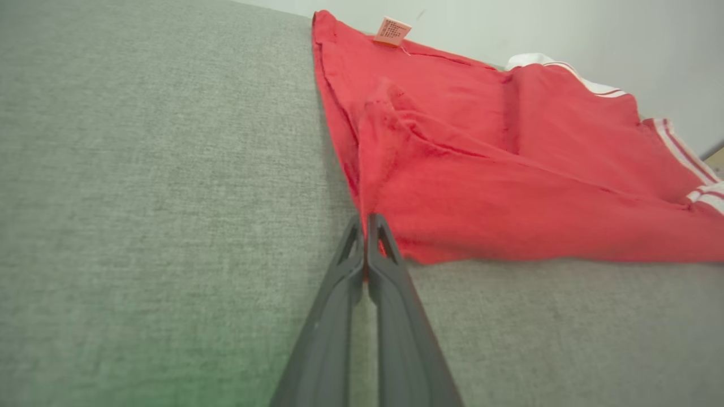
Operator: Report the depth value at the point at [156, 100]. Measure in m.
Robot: 0.132 m
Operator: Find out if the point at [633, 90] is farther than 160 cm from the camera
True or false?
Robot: false
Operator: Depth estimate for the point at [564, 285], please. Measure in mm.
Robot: 142 mm
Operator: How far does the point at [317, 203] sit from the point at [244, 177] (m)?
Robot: 0.034 m
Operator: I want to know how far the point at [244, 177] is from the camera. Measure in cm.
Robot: 12.0 cm
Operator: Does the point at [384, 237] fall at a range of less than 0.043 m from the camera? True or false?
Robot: false
